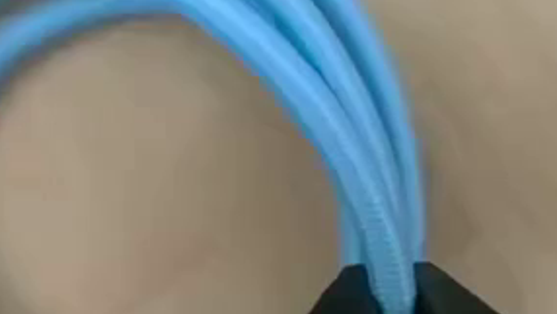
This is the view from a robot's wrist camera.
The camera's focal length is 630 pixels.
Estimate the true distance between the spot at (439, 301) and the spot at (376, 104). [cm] The distance is about 3.4 cm.
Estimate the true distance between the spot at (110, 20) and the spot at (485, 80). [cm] The distance is about 7.3 cm.
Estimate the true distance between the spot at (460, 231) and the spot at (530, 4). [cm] The distance is about 4.3 cm.
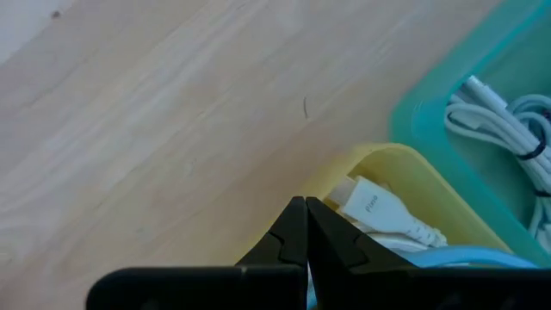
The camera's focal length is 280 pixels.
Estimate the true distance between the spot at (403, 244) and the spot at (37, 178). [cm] The distance is about 19.5 cm.
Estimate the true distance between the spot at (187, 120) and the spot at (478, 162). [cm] The distance is about 16.9 cm.
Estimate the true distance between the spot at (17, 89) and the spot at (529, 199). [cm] The distance is about 29.8 cm.
